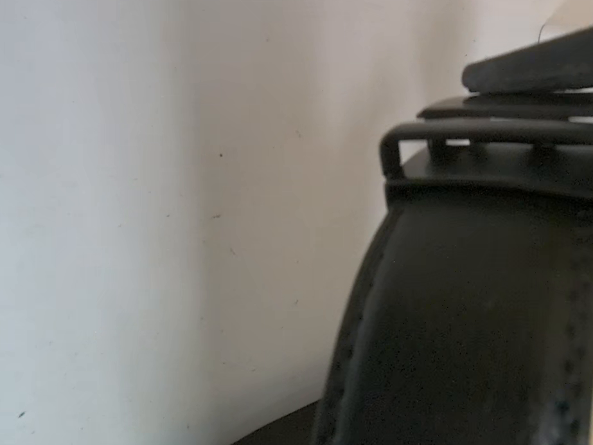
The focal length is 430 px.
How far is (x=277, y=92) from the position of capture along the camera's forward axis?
20.6 cm

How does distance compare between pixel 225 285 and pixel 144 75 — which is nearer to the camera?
pixel 144 75

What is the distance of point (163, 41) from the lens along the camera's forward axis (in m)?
0.175

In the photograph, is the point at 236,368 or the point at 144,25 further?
the point at 236,368

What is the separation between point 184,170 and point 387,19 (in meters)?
0.126

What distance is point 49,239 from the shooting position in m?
0.175

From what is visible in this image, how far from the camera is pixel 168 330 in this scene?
0.697ft

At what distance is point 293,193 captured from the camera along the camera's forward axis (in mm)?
228

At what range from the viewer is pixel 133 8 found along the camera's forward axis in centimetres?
16.7

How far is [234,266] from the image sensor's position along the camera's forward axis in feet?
0.729

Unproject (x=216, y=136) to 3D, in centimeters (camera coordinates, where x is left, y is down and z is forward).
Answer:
(3.0, -3.3, 19.7)

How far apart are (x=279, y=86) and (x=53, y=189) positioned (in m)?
0.093

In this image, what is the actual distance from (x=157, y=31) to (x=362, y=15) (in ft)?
0.323

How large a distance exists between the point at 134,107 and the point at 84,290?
0.066 meters

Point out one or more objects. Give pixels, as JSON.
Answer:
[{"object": "black buckle", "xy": [490, 125]}]

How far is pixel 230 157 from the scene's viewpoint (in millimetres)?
204

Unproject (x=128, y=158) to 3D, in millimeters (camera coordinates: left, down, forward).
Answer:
(58, -22, 181)
